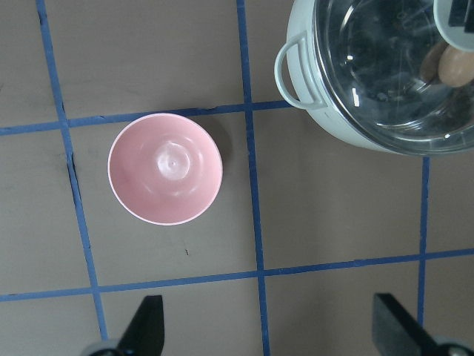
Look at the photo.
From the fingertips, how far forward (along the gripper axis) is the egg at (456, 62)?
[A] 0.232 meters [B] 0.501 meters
A
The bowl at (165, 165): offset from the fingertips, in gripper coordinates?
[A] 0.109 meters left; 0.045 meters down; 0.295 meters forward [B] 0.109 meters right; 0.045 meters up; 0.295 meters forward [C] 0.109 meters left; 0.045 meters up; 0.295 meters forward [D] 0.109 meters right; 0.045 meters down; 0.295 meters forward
C
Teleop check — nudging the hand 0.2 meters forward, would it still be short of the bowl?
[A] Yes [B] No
A
